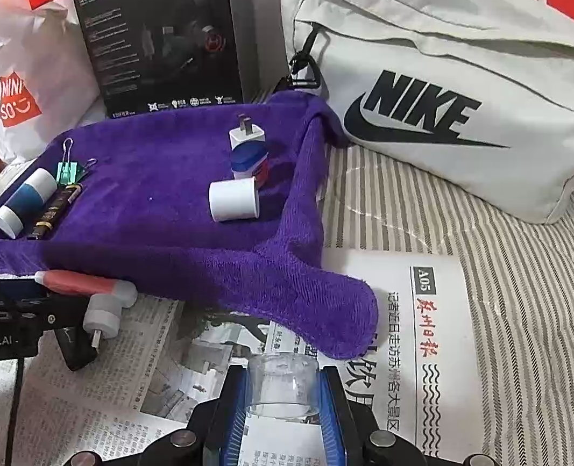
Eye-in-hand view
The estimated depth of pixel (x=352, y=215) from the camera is 242 mm.
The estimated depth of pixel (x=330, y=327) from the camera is 153 mm.
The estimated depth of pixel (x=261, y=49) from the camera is 423 mm.
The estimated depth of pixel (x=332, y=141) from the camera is 308 mm.
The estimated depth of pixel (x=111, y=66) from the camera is 363 mm.
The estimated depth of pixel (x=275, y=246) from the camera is 165 mm.
